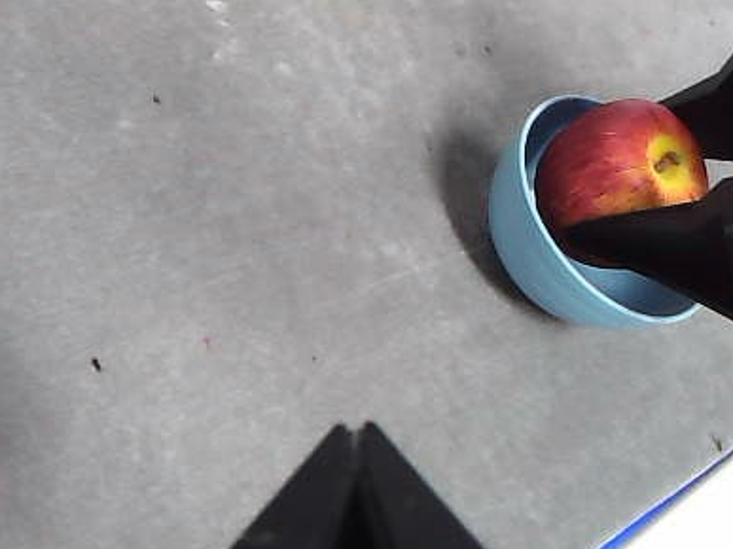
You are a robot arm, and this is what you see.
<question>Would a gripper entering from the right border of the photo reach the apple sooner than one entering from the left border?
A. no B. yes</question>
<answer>B. yes</answer>
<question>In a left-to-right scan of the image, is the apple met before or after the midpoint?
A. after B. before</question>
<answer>A. after</answer>
